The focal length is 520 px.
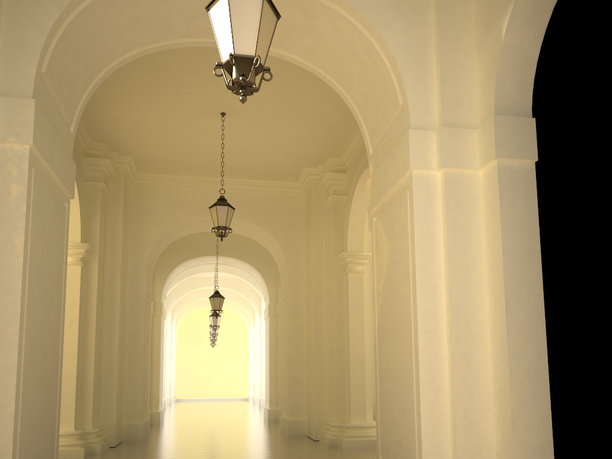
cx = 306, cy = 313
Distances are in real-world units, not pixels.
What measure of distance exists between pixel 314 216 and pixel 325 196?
55cm

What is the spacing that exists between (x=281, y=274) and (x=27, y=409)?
10.5 meters

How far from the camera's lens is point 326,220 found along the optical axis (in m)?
12.8

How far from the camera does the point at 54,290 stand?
17.9 ft

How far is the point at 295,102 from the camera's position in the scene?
9.79 m

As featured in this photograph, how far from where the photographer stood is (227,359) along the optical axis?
129ft

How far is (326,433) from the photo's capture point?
11.8 meters

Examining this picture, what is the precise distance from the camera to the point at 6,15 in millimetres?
4765

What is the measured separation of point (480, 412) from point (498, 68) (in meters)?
3.32

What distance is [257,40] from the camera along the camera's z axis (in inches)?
133

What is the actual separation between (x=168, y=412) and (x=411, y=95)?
1988cm

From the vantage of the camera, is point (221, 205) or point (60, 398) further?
point (221, 205)

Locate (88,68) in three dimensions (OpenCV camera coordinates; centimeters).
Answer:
(-242, -272, 582)

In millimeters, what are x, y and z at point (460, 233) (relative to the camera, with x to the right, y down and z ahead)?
(1539, -787, 5213)

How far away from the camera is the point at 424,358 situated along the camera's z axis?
16.7ft

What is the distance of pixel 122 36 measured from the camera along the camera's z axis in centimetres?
586

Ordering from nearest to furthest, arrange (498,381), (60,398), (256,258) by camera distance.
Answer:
1. (498,381)
2. (60,398)
3. (256,258)

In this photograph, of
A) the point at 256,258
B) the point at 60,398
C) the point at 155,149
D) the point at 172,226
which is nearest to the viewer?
the point at 60,398

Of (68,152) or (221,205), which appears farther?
(221,205)

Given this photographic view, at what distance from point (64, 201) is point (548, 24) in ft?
17.3

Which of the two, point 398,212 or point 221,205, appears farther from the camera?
point 221,205

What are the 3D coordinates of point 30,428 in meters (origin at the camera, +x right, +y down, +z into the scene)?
(-2.52, 1.06, 4.79)

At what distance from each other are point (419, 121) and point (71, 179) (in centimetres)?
390
